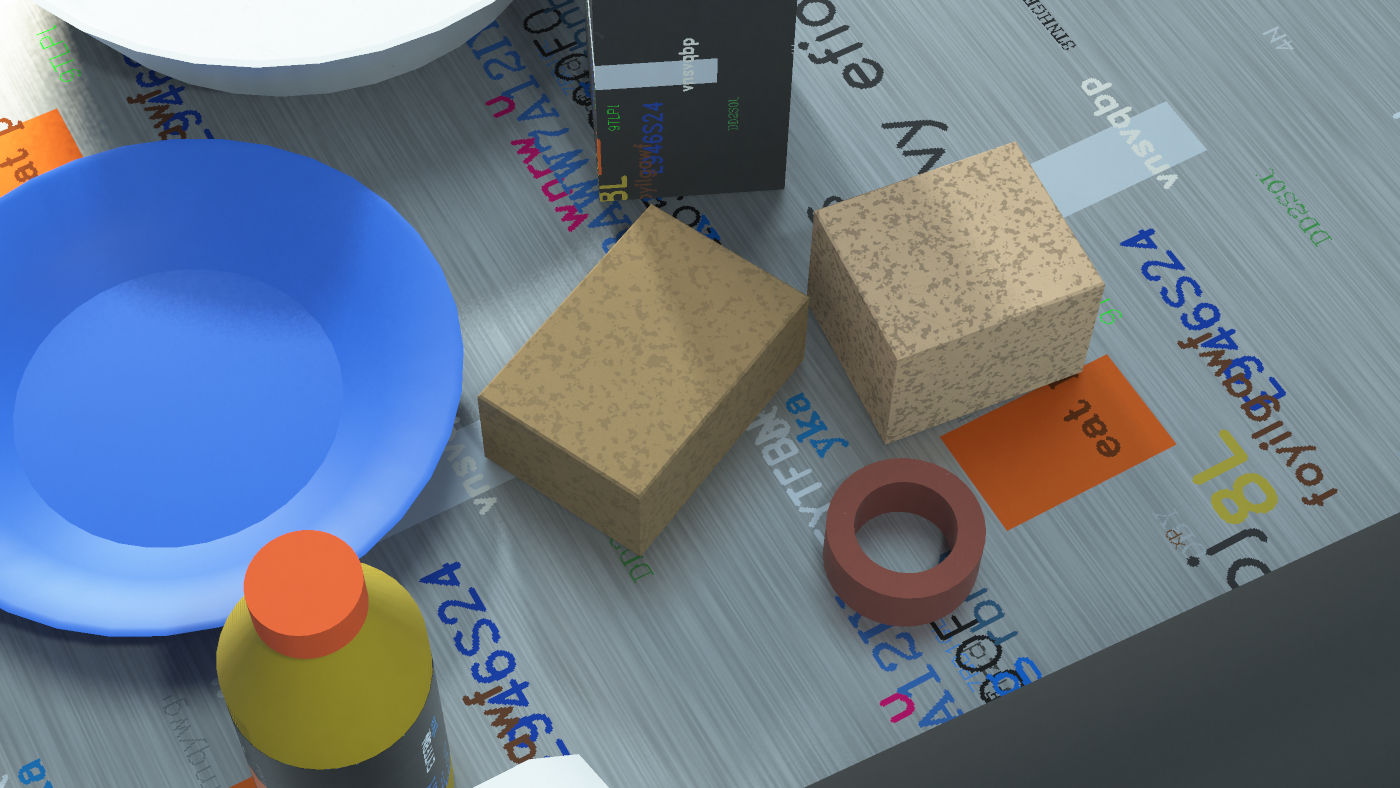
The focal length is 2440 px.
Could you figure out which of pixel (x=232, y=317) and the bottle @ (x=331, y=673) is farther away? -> Pixel (x=232, y=317)
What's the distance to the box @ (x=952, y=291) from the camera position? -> 75.6 centimetres
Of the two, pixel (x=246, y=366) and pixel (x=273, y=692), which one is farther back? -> Pixel (x=246, y=366)
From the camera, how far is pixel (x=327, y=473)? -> 77.2 centimetres
